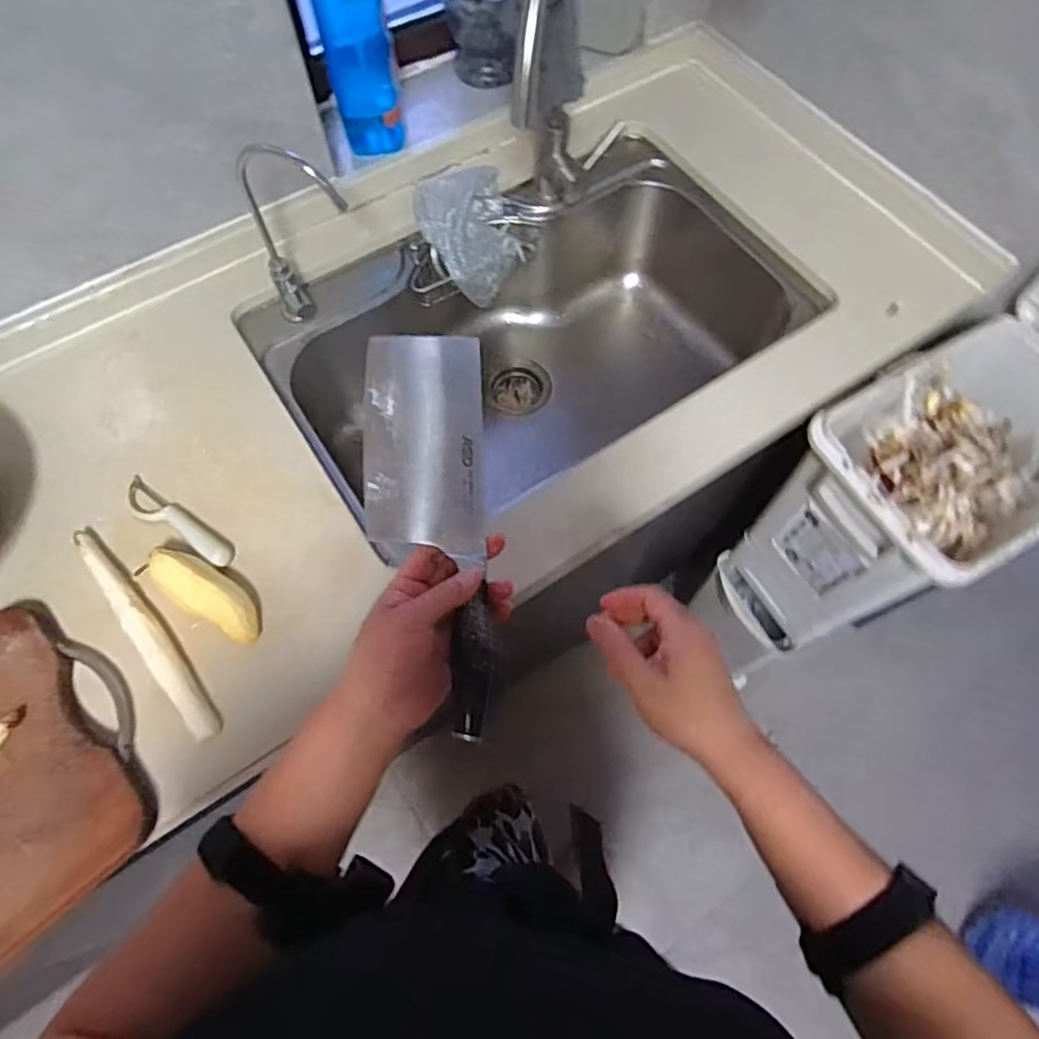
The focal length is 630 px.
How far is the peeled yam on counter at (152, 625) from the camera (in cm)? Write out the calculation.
Endpoints: (80, 528), (215, 736)
Physical size ~ 24.3 cm
Apparent size = sqrt((215 - 80)**2 + (736 - 528)**2) = 248 px
Depth = focal length * physical size / apparent size = 630 * 24.3 / 248 = 61.7 cm
